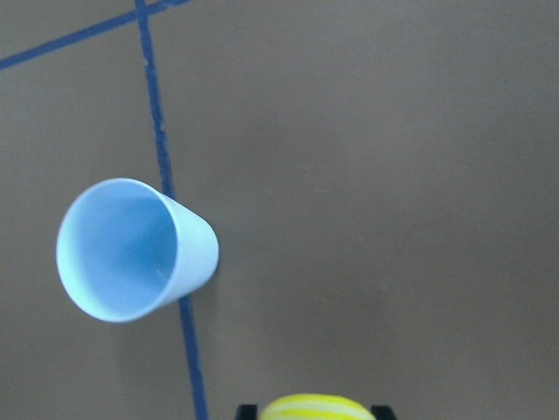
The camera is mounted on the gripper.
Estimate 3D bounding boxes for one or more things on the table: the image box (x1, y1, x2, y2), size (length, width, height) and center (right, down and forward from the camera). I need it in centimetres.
- light blue plastic cup: [57, 178, 218, 322]; [7.8, 7.3, 8.4]; [-8.2, 2.7, 26.8] cm

